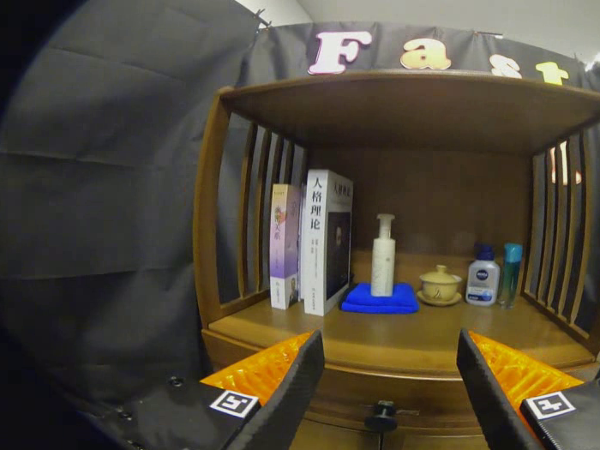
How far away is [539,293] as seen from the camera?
0.37m

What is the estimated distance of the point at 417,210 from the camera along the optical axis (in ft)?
1.85

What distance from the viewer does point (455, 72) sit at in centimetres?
23.7

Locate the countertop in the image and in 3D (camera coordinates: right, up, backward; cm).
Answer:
(400,333), at (13.4, -18.3, -35.9)

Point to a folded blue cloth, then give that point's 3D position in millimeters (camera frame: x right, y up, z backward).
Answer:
(369, 303), at (112, -155, -452)

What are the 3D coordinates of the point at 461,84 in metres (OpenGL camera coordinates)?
(0.169, 0.191, -0.246)

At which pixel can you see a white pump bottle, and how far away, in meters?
(383, 255), 0.496 meters

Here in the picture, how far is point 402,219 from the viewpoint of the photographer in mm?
579

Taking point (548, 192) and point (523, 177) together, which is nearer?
point (548, 192)

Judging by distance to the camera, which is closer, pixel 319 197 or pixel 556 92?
pixel 556 92

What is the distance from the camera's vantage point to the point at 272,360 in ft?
0.38

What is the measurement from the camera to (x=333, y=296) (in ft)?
1.59

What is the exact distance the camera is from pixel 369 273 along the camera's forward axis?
602mm

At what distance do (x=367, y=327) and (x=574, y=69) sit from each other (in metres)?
1.79

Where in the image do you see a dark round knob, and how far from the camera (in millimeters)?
[381, 415], 239 millimeters

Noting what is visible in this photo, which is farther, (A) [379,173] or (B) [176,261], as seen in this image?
(B) [176,261]

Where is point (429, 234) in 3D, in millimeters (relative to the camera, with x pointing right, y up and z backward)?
(275, -24, -553)

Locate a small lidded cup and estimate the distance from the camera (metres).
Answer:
(440,285), 0.438 metres

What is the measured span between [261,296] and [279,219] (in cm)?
17.0

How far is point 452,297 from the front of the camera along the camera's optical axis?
441 millimetres

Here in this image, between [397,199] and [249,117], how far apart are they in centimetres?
36.7

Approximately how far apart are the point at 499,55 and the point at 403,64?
20.80 inches
